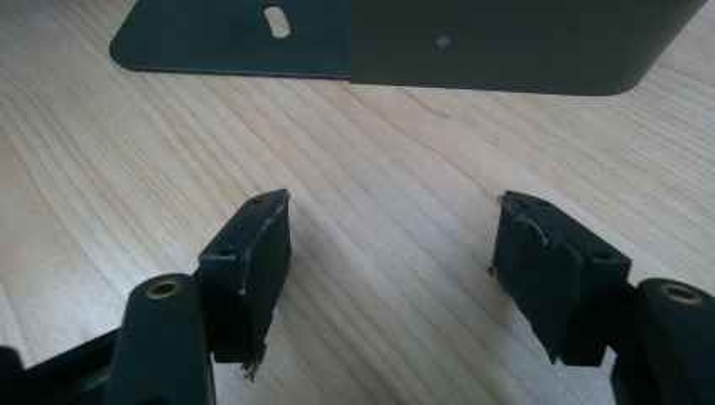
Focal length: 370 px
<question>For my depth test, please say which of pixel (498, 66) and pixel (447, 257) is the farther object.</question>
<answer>pixel (498, 66)</answer>
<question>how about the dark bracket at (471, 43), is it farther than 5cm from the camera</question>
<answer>yes</answer>
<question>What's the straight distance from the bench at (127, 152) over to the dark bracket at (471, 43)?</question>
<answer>12.4cm</answer>
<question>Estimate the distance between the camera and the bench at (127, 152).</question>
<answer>12.7cm</answer>
